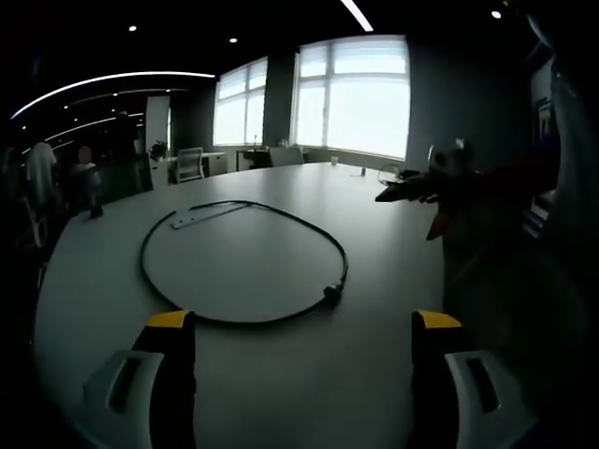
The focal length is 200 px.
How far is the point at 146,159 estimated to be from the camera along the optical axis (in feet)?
2.708

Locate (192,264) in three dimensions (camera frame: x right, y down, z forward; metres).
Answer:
(-0.200, 0.067, 0.313)

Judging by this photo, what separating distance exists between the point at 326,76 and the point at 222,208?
285.8cm

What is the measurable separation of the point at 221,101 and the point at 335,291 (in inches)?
214.29

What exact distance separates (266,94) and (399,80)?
7.718ft

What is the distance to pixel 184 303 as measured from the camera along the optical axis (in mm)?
227

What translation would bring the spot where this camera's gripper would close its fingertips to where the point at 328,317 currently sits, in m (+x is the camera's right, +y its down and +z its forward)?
(0.030, 0.058, 0.120)

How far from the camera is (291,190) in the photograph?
826 millimetres

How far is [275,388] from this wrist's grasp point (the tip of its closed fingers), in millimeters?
104

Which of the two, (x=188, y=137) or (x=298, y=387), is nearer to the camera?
(x=298, y=387)

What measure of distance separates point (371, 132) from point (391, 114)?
1.238 feet

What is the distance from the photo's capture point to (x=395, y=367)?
16.0cm

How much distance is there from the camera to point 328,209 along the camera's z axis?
24.85 inches

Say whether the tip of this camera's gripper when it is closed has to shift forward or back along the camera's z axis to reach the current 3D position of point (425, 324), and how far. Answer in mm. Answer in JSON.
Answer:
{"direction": "back", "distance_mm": 39}

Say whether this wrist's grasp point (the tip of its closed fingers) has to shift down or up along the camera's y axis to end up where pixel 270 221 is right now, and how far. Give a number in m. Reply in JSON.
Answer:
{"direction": "up", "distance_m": 0.073}

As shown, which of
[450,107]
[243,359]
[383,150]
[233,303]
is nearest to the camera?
[243,359]

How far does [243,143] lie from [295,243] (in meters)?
4.101

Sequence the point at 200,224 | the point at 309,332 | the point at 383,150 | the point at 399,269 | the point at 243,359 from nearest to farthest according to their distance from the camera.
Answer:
1. the point at 243,359
2. the point at 309,332
3. the point at 399,269
4. the point at 200,224
5. the point at 383,150

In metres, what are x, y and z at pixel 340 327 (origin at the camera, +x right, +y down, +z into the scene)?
(0.046, 0.125, 0.219)

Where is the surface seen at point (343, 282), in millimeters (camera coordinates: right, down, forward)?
(64, 88, 299)

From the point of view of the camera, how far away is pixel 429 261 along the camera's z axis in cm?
35.9

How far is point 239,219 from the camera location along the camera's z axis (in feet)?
1.688

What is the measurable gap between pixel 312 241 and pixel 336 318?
21.0 cm

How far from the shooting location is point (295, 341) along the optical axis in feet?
0.651

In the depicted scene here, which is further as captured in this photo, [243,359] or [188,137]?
[188,137]

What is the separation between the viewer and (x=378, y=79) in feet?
6.280

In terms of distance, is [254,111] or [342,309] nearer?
[342,309]
